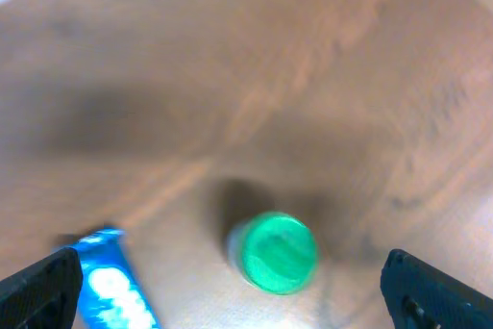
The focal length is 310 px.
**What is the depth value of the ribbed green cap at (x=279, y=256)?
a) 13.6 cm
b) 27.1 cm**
b

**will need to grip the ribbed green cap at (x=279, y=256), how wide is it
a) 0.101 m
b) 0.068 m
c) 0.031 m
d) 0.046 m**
b

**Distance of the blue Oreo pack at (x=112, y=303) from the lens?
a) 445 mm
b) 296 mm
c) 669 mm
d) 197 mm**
b

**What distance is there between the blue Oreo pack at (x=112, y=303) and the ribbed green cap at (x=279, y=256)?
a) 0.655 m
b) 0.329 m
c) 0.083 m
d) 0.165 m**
d

